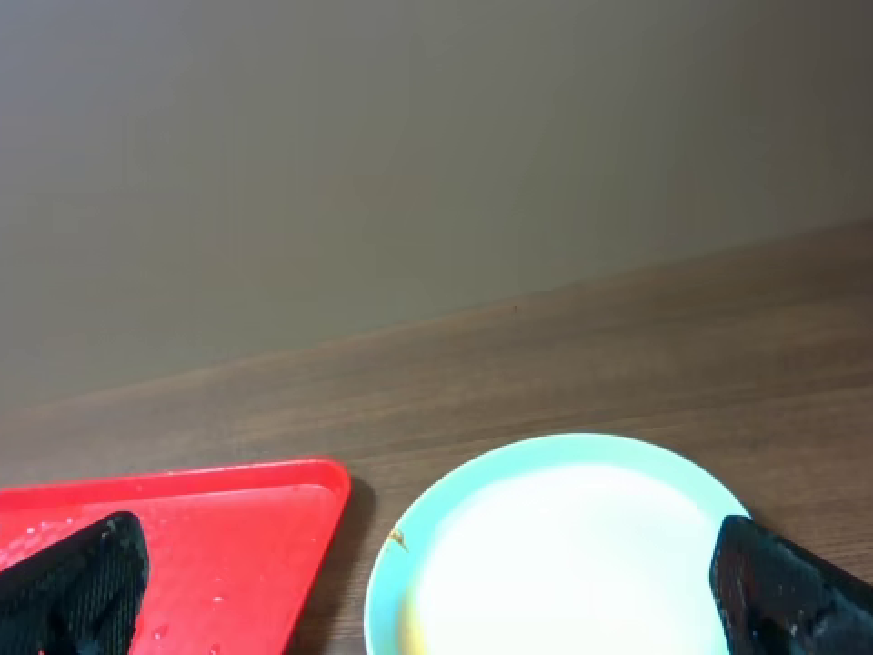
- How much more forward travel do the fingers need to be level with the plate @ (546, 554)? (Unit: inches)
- 6.3 inches from the fingertips.
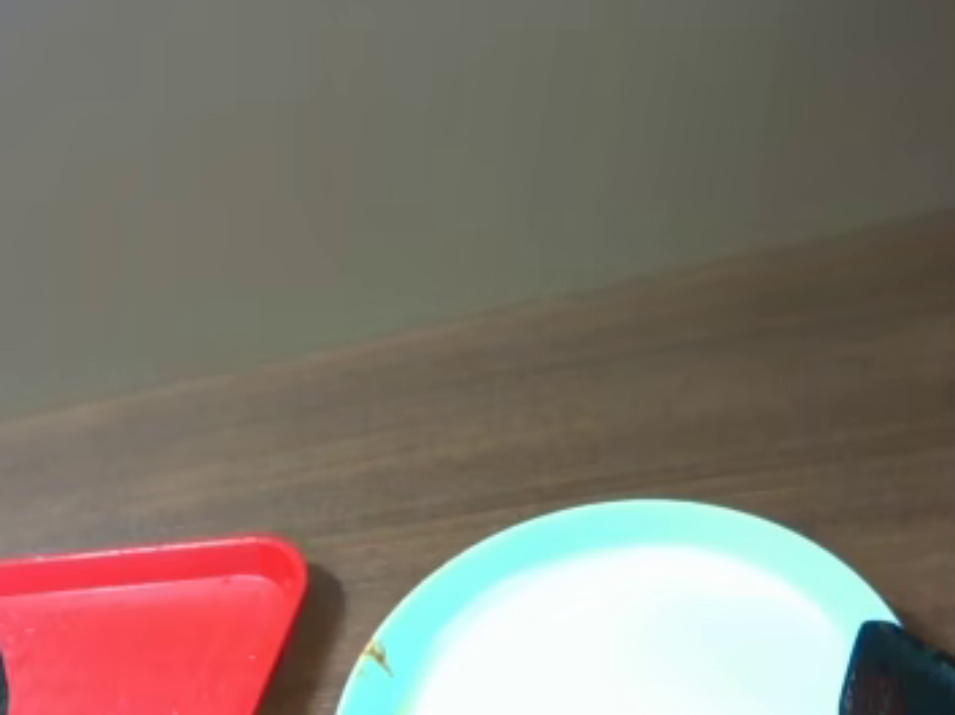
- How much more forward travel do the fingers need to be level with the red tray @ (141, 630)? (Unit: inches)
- 9.6 inches from the fingertips.
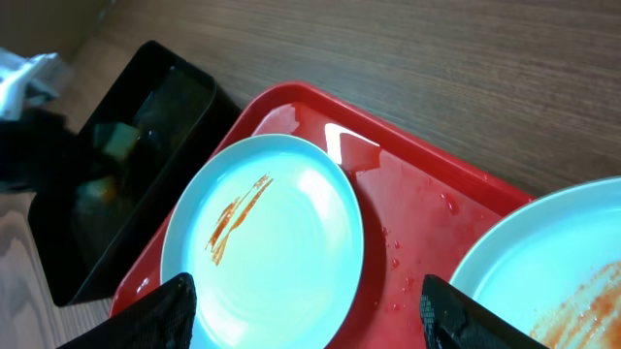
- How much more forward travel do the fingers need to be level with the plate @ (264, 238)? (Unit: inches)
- 5.4 inches from the fingertips.
